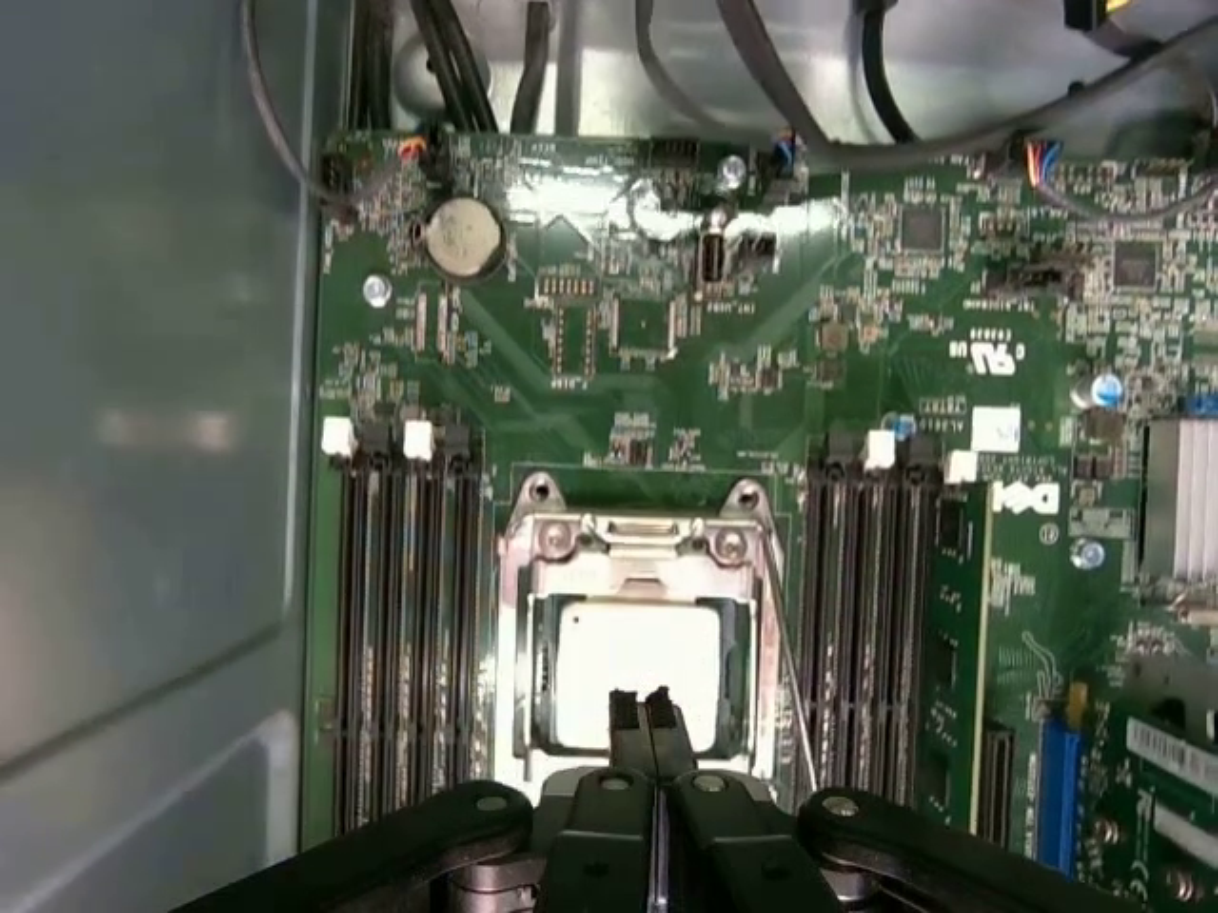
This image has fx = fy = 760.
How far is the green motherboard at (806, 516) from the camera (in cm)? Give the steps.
Physical size: about 22.8 cm
Endpoints: (313, 489), (1143, 536)
Size in the image = sqrt((1143 - 313)^2 + (536 - 489)^2) = 831 px
Distance from the camera = focal length * physical size / size in the image = 760 * 22.8 / 831 = 20.9 cm
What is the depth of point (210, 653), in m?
0.16
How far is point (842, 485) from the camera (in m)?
0.20
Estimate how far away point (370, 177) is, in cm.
20.4
